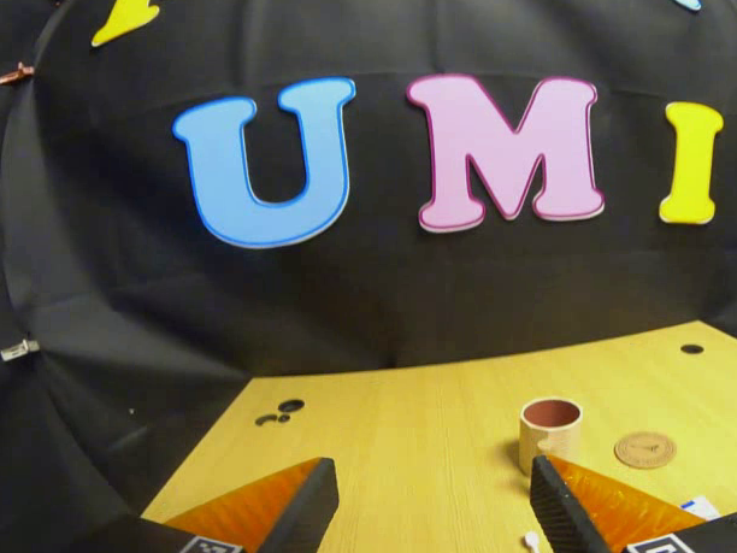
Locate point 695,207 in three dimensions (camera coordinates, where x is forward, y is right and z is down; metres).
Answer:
(0.604, 0.699, -0.185)

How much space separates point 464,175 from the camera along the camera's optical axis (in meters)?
0.640

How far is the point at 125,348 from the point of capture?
2.260 ft

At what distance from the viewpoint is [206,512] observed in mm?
94

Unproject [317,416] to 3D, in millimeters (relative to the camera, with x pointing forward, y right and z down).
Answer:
(645, -99, 280)

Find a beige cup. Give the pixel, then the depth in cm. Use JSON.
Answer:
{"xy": [550, 433], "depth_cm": 36.7}

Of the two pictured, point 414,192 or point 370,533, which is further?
point 414,192

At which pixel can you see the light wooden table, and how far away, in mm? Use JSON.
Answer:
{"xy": [412, 428], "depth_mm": 571}

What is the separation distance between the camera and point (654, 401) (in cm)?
47.6

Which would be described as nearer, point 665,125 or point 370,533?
point 370,533

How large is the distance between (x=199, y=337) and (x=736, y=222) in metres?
1.267

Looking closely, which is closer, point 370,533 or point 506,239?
point 370,533

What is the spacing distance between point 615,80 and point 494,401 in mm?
746

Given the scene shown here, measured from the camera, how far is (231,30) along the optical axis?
586 millimetres

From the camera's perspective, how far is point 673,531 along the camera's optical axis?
0.055 metres

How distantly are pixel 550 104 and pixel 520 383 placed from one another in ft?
1.956

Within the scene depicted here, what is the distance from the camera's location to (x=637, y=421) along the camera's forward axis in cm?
44.6

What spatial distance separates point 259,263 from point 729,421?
0.869m

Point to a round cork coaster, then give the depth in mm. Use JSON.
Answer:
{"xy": [643, 448], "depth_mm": 381}

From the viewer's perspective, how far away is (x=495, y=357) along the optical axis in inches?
30.12
